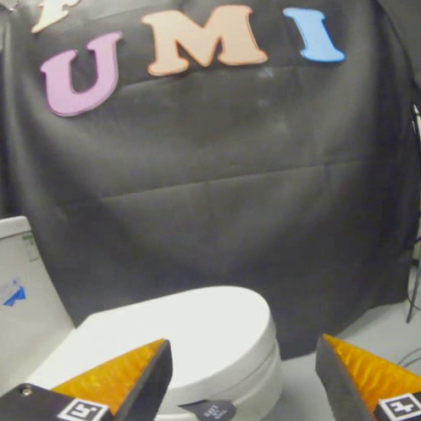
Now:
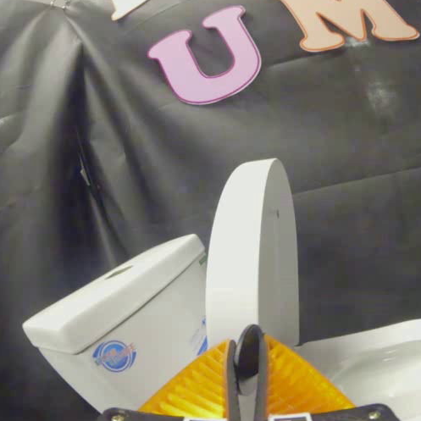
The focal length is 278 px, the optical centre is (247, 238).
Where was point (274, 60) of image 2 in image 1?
[127, 81]
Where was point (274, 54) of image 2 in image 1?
[128, 76]
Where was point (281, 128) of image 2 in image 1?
[117, 139]
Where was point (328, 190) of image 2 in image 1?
[145, 194]
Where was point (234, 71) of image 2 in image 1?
[94, 89]
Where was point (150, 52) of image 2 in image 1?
[42, 67]
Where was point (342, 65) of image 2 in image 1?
[182, 87]
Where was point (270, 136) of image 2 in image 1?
[109, 146]
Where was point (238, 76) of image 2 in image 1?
[96, 94]
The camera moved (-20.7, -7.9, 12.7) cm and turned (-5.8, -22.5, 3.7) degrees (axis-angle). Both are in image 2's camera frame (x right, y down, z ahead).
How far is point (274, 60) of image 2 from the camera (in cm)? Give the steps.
Match in image 1: (127, 81)
Lens distortion: too large to triangulate
Depth ≈ 59.6 cm
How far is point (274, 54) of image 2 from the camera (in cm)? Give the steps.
Match in image 1: (128, 76)
Lens distortion: too large to triangulate
Depth ≈ 58.5 cm
